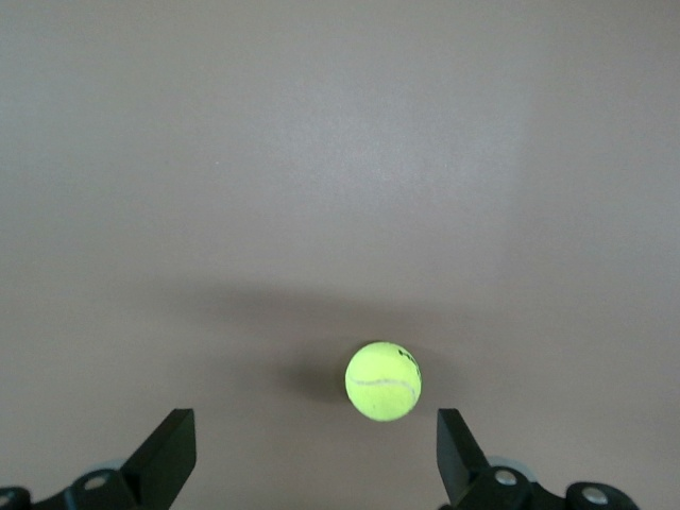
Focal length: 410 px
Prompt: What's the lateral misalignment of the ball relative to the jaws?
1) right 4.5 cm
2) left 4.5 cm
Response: 1) right 4.5 cm

